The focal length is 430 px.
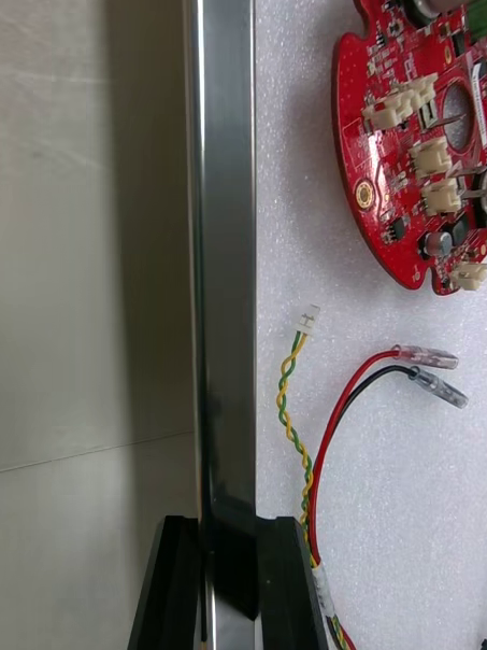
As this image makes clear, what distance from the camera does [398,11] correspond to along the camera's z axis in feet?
0.426

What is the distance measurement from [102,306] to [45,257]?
1.8 cm

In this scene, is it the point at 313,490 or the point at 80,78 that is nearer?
the point at 80,78

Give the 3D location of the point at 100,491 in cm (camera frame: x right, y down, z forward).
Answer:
(-4.0, 4.7, 11.8)

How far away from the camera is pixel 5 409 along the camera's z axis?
4.06 inches

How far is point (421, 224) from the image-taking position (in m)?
0.151

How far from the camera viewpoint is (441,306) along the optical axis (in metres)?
0.183

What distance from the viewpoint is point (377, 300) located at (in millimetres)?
162

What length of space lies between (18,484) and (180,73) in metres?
0.113

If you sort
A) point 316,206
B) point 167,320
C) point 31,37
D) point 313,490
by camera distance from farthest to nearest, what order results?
point 313,490, point 316,206, point 167,320, point 31,37

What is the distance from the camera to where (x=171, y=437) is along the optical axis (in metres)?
0.127

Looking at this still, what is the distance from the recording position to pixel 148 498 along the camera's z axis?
0.127 m

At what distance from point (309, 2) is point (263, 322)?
96 millimetres

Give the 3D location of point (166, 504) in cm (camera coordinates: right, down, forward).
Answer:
(-2.4, 5.5, 13.1)

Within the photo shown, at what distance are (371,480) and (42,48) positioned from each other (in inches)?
7.25

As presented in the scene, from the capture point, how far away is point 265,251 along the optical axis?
5.26 inches

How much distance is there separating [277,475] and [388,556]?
0.290ft

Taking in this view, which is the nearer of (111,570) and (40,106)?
(40,106)

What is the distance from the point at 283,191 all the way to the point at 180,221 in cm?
3.7

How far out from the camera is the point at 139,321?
115 millimetres

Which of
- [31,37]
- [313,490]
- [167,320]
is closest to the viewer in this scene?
[31,37]

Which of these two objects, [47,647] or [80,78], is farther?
[47,647]

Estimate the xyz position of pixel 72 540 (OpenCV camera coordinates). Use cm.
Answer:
(-4.7, 6.0, 11.6)
